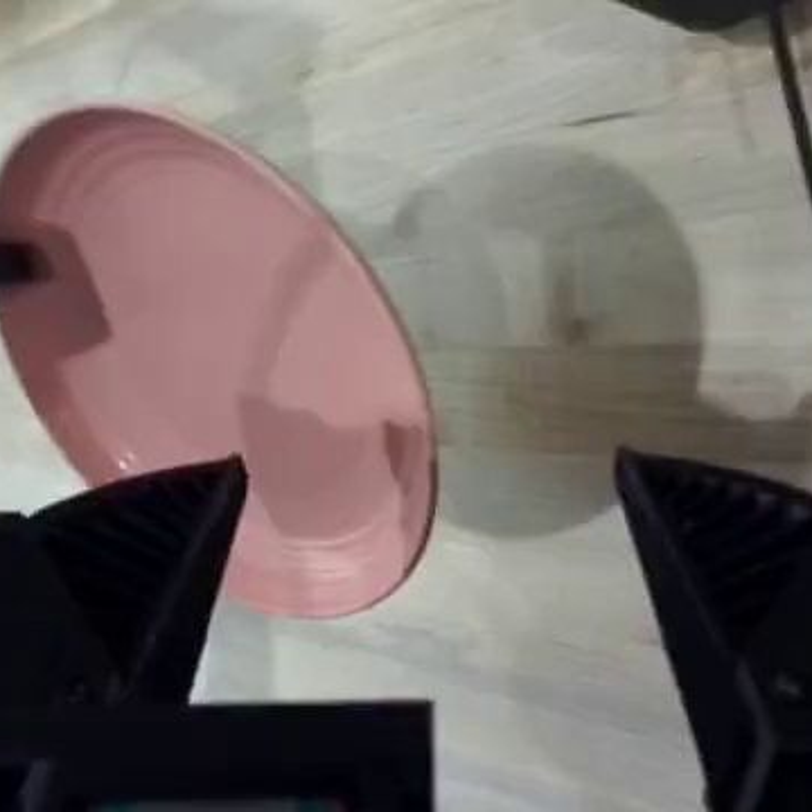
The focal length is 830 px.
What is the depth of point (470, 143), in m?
0.370
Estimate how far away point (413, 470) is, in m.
0.223
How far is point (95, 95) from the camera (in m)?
0.553
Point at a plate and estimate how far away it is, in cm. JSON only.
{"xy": [206, 339], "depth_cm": 26.4}
